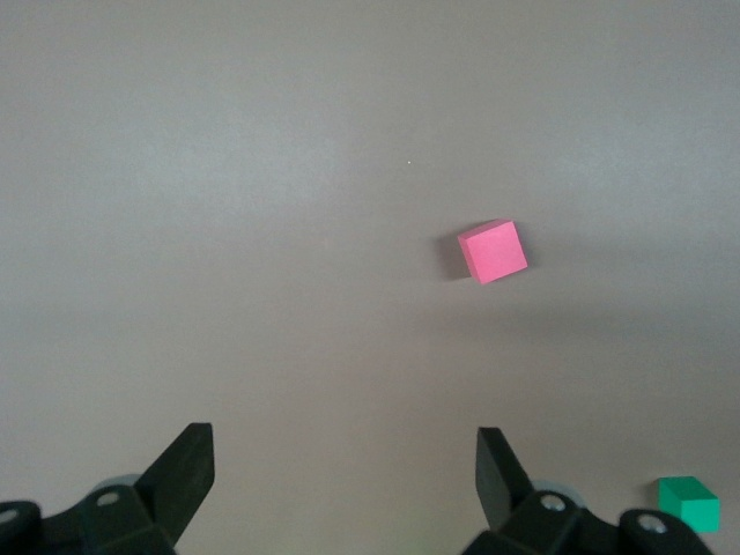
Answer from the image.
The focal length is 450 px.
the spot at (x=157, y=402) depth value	643 millimeters
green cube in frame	yep
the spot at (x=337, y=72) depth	554 millimeters
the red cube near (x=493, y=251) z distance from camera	532 millimeters
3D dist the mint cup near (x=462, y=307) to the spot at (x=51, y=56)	not found
